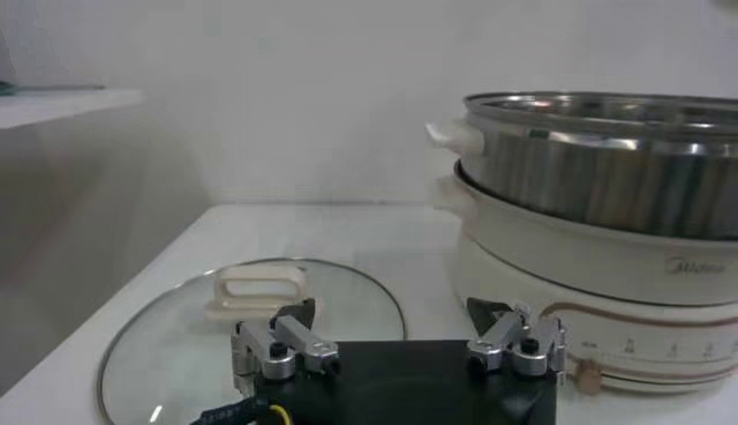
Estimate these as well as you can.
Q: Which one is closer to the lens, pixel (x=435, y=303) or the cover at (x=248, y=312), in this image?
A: The cover at (x=248, y=312)
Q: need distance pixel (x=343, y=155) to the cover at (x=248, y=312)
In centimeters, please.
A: 38.9 cm
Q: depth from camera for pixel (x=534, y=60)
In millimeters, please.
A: 628 mm
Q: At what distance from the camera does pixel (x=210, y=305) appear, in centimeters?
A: 37.3 cm
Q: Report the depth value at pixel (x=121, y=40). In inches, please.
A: 24.4 in
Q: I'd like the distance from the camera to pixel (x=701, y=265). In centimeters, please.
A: 25.1 cm
